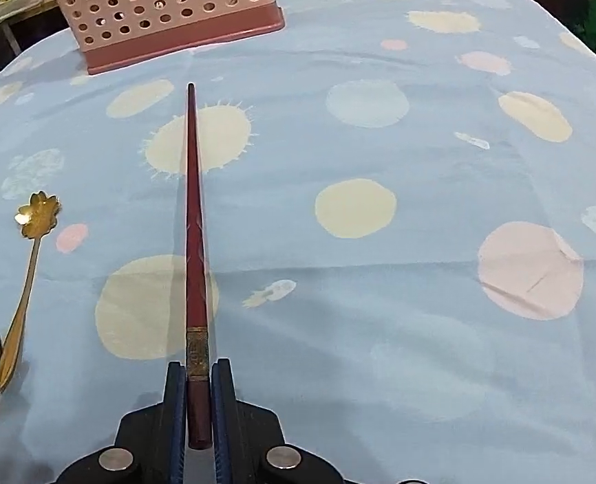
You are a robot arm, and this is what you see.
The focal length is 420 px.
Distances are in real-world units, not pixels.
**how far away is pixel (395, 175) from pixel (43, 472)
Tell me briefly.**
approx 19.0 cm

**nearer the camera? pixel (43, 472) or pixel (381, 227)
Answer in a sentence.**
That's pixel (43, 472).

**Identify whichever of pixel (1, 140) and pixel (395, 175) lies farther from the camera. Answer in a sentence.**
Pixel (1, 140) is further away.

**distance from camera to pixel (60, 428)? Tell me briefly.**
About 12.8 cm.

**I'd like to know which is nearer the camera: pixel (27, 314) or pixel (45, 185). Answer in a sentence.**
Pixel (27, 314) is nearer the lens.

